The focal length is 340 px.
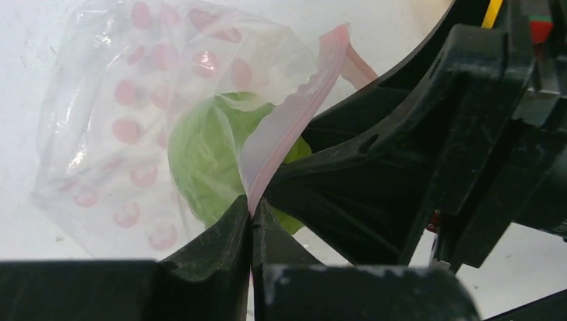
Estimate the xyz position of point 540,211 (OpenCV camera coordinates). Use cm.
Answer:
(8.6, 1.7, 11.6)

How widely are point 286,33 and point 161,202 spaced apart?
227mm

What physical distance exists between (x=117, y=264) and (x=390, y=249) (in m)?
0.13

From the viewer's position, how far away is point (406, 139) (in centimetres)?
11.1

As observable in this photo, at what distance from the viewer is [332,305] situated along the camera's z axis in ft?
0.10

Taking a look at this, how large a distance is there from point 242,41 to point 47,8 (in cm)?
21.2

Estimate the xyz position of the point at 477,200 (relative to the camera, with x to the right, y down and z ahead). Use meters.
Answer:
(0.064, 0.013, 0.115)

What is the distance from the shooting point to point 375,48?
1.245 ft

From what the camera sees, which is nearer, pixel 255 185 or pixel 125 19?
pixel 255 185

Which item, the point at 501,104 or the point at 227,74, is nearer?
the point at 501,104

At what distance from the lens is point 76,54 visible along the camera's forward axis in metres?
0.35

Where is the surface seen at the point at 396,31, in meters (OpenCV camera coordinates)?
(0.126, -0.143, 0.382)

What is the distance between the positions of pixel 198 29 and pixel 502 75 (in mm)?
340

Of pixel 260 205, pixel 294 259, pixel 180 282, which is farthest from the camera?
pixel 260 205

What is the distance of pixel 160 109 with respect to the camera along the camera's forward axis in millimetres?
355

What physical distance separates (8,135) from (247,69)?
264 millimetres

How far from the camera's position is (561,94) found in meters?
0.08

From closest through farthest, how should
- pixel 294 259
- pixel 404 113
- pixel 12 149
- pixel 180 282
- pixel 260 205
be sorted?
pixel 180 282 → pixel 294 259 → pixel 404 113 → pixel 260 205 → pixel 12 149

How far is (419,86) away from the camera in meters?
0.10

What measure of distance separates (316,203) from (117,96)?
288 millimetres

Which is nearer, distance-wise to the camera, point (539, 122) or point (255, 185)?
point (539, 122)

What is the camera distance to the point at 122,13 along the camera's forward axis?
1.163 feet

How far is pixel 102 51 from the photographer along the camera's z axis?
0.35 m
